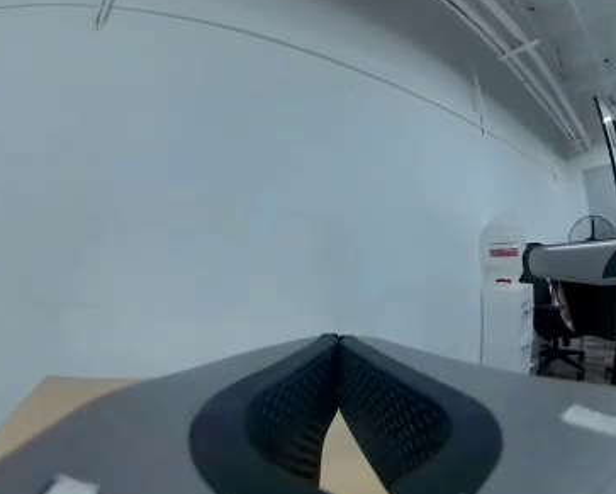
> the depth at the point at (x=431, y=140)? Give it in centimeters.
138
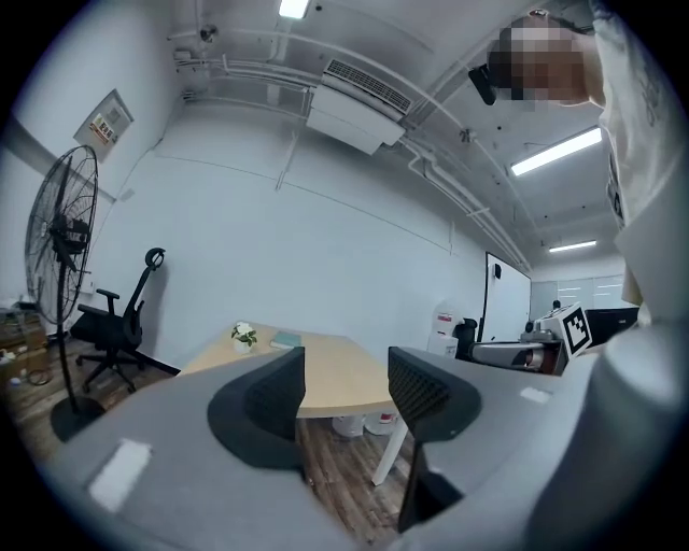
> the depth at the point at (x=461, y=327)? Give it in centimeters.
217
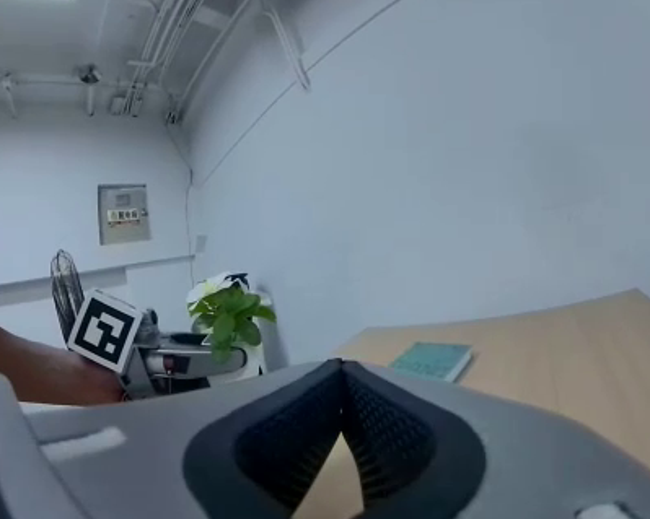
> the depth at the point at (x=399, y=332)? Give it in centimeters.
89
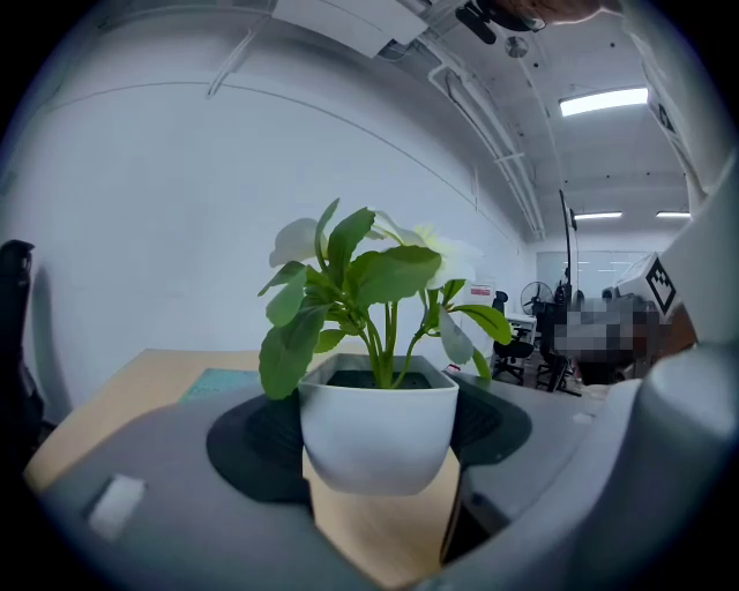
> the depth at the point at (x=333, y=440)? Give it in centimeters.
6
